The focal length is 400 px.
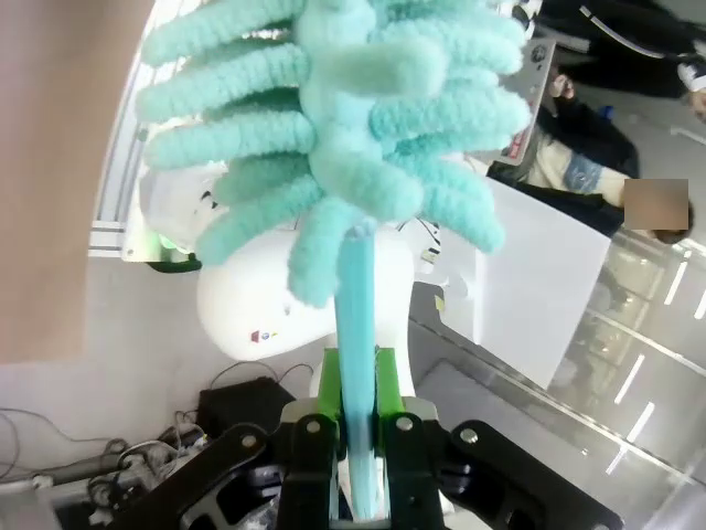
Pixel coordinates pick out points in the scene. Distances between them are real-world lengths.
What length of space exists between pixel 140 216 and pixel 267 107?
57.5 cm

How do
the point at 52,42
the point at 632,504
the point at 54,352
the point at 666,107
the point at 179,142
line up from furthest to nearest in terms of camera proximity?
the point at 632,504 → the point at 666,107 → the point at 54,352 → the point at 52,42 → the point at 179,142

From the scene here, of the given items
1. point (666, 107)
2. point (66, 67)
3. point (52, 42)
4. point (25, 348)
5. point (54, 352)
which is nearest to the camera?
point (52, 42)

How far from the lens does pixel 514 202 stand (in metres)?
0.650

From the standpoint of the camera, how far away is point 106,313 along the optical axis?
1302mm

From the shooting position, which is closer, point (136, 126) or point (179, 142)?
point (179, 142)

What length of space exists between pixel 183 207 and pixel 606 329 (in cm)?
250.2

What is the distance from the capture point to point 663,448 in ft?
6.188

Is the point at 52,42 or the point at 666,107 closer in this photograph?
the point at 52,42

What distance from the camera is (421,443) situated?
0.097 meters

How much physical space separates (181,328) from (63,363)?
0.549 meters

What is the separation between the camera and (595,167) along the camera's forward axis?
1366 mm

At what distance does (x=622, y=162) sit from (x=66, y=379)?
2.337 metres

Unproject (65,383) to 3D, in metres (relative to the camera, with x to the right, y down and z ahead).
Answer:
(-1.127, 0.439, 1.232)

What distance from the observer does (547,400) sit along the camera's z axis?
2.428 metres

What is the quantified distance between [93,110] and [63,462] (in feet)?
5.731

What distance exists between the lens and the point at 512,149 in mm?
869

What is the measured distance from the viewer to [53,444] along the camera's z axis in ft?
4.080

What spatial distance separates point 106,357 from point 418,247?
4.187 feet

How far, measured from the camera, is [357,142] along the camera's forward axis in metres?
0.082

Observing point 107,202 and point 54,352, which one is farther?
point 107,202

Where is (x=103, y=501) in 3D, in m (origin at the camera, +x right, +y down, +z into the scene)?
(-1.080, 0.990, 1.271)

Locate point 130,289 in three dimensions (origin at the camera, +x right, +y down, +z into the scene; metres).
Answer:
(-0.849, 0.070, 1.358)
